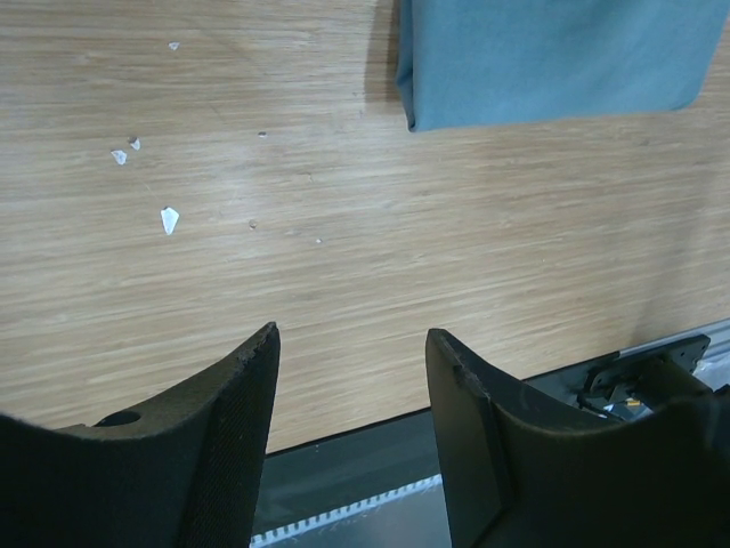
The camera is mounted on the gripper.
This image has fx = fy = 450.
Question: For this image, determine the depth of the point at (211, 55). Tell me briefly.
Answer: Close to 220 mm.

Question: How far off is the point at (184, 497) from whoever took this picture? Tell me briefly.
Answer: Depth: 65 mm.

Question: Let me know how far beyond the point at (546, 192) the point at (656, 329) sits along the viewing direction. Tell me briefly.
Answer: 175 mm behind.

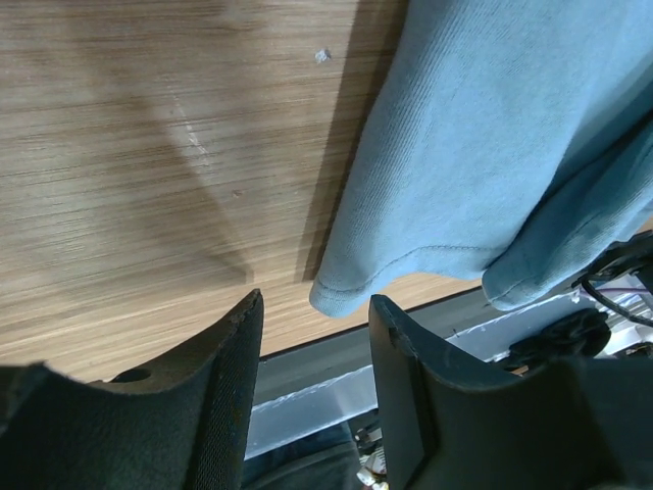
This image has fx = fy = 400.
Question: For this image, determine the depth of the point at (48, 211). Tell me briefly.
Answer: Close to 89 mm.

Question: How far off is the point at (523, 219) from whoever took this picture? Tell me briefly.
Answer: Depth: 161 mm.

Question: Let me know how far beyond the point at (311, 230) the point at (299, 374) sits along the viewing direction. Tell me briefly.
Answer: 160 mm behind.

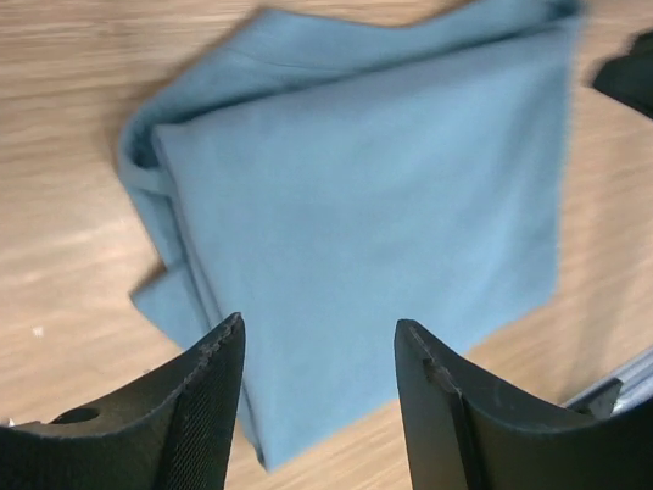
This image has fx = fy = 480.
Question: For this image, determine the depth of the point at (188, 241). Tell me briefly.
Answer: Close to 213 mm.

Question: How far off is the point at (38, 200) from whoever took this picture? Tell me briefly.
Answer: Depth: 195 mm.

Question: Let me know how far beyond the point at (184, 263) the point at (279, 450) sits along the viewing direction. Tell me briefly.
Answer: 56 mm behind.

